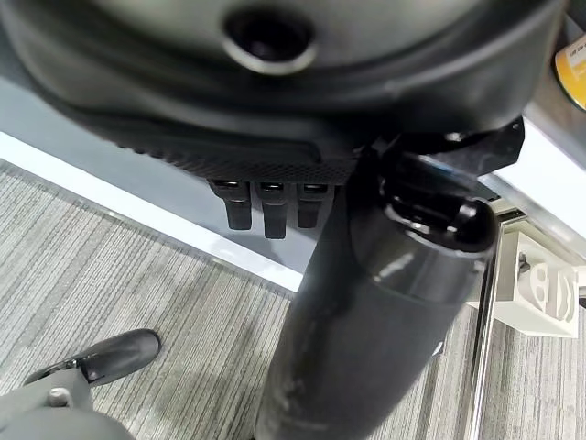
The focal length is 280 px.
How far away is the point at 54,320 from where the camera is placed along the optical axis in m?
0.48

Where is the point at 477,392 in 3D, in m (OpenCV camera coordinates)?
(0.331, 0.313, 0.539)

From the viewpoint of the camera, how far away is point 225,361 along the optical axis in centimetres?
56.7

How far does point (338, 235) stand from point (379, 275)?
0.01m

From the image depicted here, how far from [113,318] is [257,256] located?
298 mm

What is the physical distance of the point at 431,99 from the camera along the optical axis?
0.165 feet

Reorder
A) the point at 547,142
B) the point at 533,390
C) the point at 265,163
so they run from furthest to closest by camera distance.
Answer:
the point at 533,390
the point at 547,142
the point at 265,163

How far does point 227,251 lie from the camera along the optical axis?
0.47 meters

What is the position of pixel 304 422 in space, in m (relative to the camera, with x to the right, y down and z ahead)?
(-0.001, 0.055, 0.081)

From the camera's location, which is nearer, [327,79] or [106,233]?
[327,79]

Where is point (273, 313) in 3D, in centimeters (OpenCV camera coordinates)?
(-7.4, 18.6, 62.4)

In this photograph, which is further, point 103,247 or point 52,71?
point 103,247

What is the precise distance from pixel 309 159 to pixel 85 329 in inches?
24.20

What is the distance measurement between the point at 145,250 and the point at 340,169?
592 mm

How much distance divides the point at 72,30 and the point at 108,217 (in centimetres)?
61.4

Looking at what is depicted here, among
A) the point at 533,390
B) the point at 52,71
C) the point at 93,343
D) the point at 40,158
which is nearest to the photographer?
the point at 52,71

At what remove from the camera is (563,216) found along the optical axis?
0.621ft

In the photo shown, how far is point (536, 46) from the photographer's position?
0.147 ft

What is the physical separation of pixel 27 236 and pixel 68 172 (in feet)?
0.64

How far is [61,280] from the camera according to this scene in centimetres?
50.0

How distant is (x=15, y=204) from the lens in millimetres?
496

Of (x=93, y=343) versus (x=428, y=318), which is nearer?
(x=428, y=318)

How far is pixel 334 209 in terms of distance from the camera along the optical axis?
72 millimetres
